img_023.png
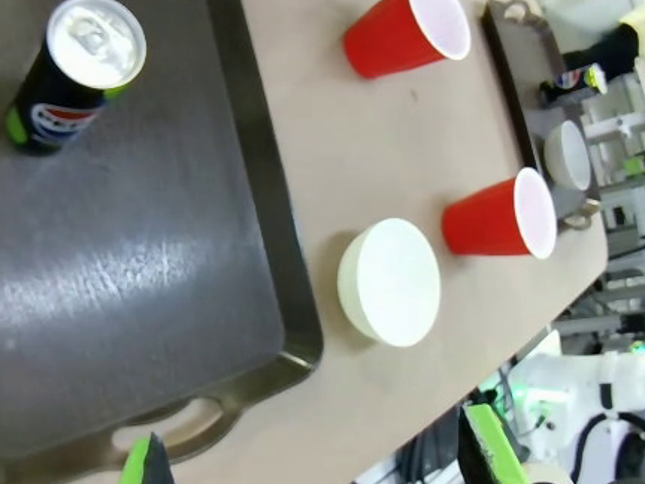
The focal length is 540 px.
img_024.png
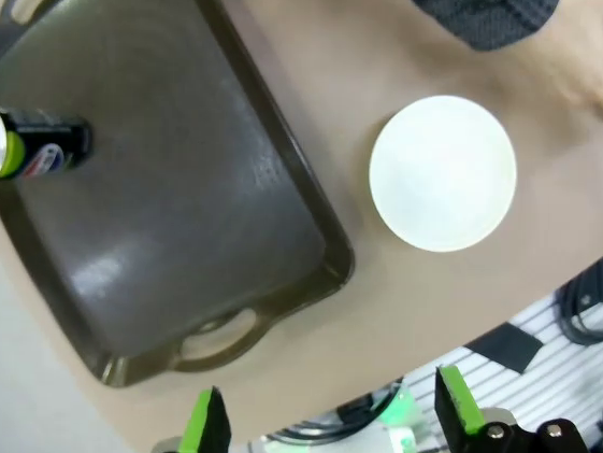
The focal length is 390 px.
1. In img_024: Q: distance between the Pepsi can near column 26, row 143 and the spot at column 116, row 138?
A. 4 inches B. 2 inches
A
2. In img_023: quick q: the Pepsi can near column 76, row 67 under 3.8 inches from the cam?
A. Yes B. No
B
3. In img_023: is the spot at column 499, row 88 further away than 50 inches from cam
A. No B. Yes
A
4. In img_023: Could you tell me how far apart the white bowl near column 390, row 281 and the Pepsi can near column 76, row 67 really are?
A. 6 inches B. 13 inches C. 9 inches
B
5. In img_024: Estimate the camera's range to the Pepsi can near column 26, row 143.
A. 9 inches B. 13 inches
A
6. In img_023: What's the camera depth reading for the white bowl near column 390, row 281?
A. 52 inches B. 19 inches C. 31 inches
B
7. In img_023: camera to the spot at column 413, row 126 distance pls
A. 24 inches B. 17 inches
A
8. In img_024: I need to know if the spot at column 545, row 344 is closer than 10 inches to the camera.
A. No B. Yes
A
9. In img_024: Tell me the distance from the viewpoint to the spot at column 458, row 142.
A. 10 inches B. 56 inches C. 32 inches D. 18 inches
A
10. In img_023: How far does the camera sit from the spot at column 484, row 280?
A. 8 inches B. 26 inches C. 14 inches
B
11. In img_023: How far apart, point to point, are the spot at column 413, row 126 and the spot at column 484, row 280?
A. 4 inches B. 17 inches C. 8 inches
C
